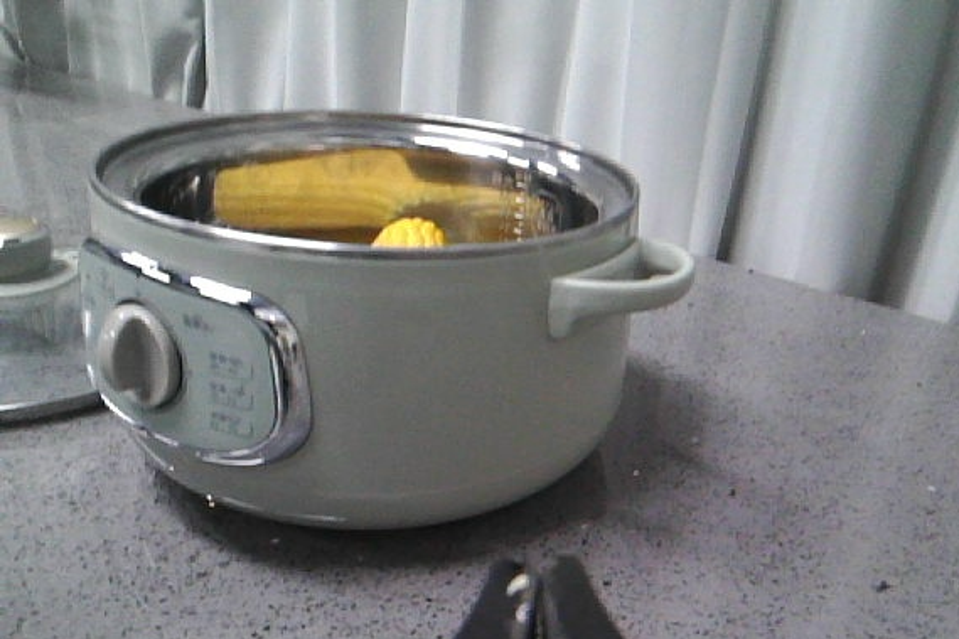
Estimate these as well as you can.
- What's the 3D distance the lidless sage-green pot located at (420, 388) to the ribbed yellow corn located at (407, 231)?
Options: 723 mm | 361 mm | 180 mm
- 180 mm
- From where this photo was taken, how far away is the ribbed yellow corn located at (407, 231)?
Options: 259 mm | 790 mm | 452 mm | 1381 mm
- 452 mm
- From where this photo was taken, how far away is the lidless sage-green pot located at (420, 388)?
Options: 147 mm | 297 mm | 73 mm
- 297 mm
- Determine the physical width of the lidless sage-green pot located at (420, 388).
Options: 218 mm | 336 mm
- 218 mm
